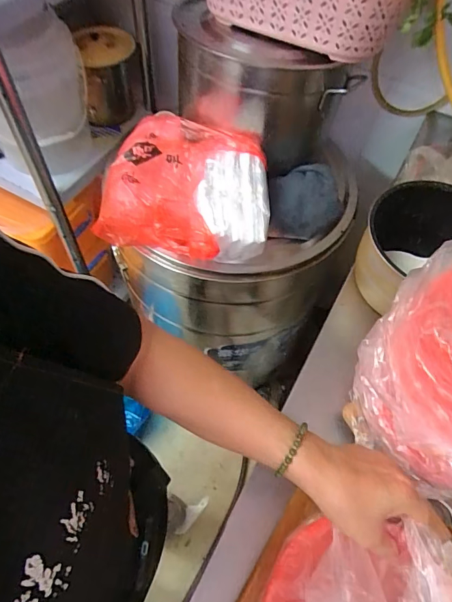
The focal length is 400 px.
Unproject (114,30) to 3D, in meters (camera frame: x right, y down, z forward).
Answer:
(-0.236, -0.572, 0.847)

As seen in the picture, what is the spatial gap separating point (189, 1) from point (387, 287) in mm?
577

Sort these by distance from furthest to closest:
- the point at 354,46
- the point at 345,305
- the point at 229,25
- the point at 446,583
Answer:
the point at 345,305 > the point at 229,25 > the point at 354,46 > the point at 446,583

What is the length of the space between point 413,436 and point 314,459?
8.7cm

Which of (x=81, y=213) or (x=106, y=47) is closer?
(x=106, y=47)

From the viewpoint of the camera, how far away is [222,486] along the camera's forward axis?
119.4 centimetres

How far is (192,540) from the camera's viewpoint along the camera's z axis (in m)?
1.15

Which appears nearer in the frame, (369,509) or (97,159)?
(369,509)

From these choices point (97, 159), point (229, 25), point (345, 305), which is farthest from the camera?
point (97, 159)

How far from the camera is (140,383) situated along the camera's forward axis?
381 millimetres

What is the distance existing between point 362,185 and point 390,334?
0.65 metres

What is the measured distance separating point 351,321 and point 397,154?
0.40 metres

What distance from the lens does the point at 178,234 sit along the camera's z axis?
65.1cm

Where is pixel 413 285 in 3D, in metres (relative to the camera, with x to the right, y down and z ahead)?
(0.179, -0.015, 0.384)

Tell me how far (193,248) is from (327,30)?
0.35 meters

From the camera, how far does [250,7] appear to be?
557 mm

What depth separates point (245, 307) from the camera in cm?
80.2

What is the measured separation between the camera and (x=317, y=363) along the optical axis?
0.84 metres

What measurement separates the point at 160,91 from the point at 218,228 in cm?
47.3

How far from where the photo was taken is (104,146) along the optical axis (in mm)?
977

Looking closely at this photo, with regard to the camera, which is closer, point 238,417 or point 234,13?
point 238,417

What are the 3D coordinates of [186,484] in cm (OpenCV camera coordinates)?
(-12.1, 55.6, 121.5)

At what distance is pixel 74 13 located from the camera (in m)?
0.88
